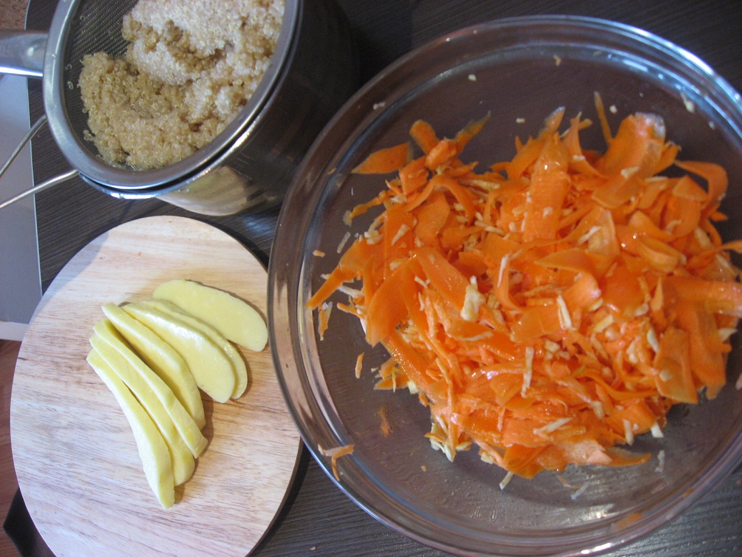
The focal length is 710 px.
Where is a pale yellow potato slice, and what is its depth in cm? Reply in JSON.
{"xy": [141, 433], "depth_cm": 40.2}
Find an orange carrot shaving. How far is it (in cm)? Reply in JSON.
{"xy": [385, 160], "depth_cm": 35.2}
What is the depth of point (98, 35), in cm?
36.2
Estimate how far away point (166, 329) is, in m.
0.41
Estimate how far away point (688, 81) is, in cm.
31.7
